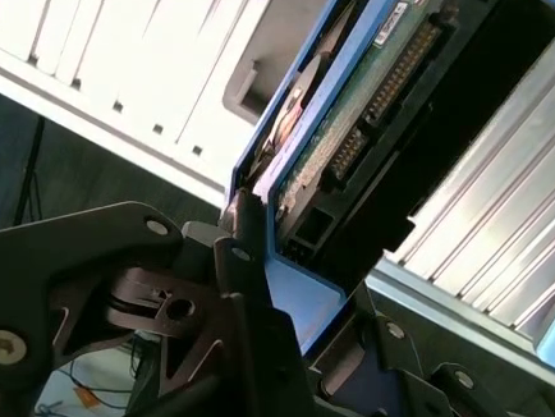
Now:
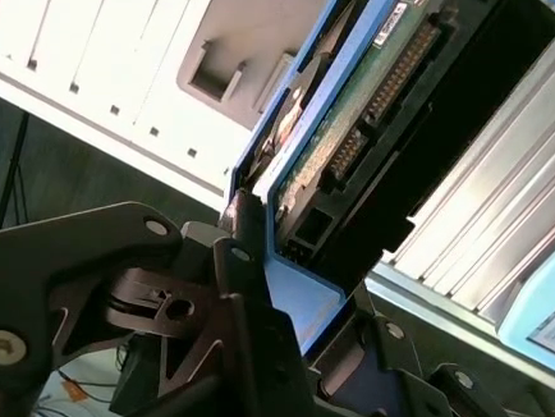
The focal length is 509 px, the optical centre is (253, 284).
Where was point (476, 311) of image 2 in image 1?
[513, 327]
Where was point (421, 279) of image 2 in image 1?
[459, 296]
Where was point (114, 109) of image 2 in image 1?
[157, 127]
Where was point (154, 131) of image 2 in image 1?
[196, 148]
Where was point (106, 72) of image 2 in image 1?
[151, 90]
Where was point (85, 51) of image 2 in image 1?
[129, 70]
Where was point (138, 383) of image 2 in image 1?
[154, 391]
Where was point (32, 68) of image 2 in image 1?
[75, 86]
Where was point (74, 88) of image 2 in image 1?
[117, 106]
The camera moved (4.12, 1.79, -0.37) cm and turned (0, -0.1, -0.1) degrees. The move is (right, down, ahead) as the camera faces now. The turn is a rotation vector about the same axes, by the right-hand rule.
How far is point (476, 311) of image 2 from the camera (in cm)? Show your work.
Match in image 1: (513, 327)
Lens distortion: small
With the camera's turn undone = (513, 327) rotated by (0, 0.1, 0.1) degrees = (514, 327)
Shift in x = 514 - 476 = 38 px
Pixels from centre = 514 - 253 = 261 px
Depth = (focal length * move right - pixels from centre * move ahead) / shift = (509 * 4.12 - 261 * (-0.37)) / 38 = (2097.08 - (-96.57)) / 38 = 2193.65 / 38 = 57.7 cm
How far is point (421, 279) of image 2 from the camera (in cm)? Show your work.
Match in image 1: (459, 296)
Lens distortion: small
With the camera's turn undone = (459, 296) rotated by (0, 0.1, 0.1) degrees = (460, 296)
Shift in x = 460 - 421 = 39 px
Pixels from centre = 460 - 253 = 207 px
Depth = (focal length * move right - pixels from centre * move ahead) / shift = (509 * 4.12 - 207 * (-0.37)) / 39 = (2097.08 - (-76.59)) / 39 = 2173.67 / 39 = 55.7 cm
